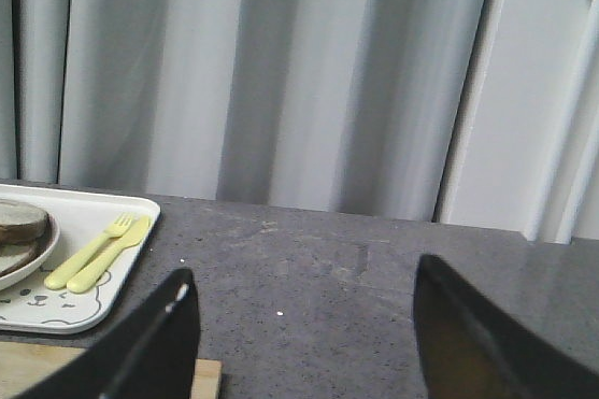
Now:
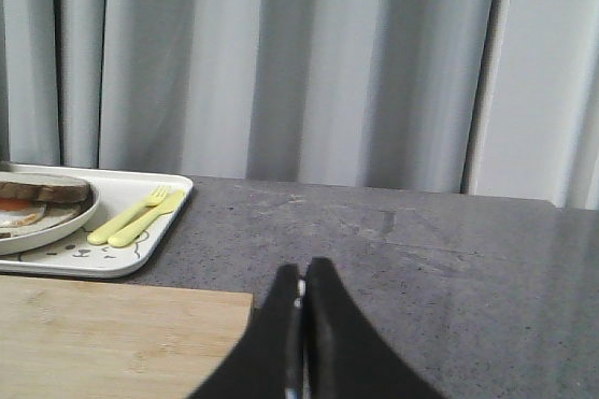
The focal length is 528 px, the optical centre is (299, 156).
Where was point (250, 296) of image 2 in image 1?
[218, 364]
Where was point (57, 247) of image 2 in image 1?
[11, 293]
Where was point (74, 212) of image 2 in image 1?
[30, 251]
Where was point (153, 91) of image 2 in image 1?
[119, 103]
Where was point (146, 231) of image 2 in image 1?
[109, 271]
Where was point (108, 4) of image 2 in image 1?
[72, 11]
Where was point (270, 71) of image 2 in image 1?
[246, 89]
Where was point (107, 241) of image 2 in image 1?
[65, 285]
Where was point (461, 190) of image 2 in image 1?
[435, 217]
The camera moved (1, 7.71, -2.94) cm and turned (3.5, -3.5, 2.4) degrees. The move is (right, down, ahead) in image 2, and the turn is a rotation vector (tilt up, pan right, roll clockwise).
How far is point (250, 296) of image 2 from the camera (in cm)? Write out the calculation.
Same point in image 1: (218, 364)
Lens distortion: small
Corrected for the turn = (218, 364) rotated by (-3.5, 3.5, -2.4) degrees = (259, 403)
Disparity in y = 403 − 296 = 107 px
Pixels from centre = 403 − 156 = 247 px
Depth = (focal length × move down − pixels from centre × move ahead) ÷ disparity = (528 × 7.71 − 247 × (-2.94)) ÷ 107 = (4070.88 − (-726.18)) ÷ 107 = 4797.06 ÷ 107 = 44.8 cm
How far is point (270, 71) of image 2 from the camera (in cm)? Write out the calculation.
Same point in image 1: (246, 89)
Lens distortion: small
Corrected for the turn = (246, 89) rotated by (-3.5, 3.5, -2.4) degrees = (277, 123)
Disparity in y = 123 − 71 = 52 px
Pixels from centre = 123 − 156 = -33 px
Depth = (focal length × move down − pixels from centre × move ahead) ÷ disparity = (528 × 7.71 − (-33) × (-2.94)) ÷ 52 = (4070.88 − 97.02) ÷ 52 = 3973.86 ÷ 52 = 76.4 cm
